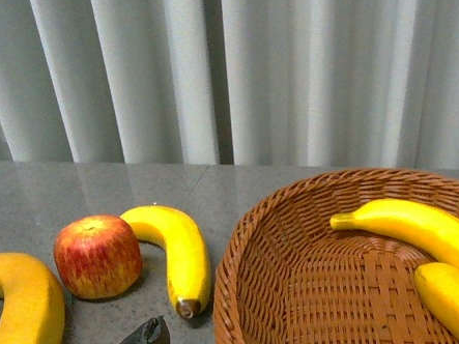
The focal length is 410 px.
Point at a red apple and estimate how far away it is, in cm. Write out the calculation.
Pixel: (96, 249)
Edge pixels: (90, 217), (105, 297)
Size in the image = √((105 - 90)² + (297 - 217)²) = 81 px
True size ≈ 7.0 cm
Depth = focal length · true size / size in the image = 410 · 7.0 / 81 = 35.4 cm
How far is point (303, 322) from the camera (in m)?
0.313
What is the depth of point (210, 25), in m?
0.559
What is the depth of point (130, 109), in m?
0.616
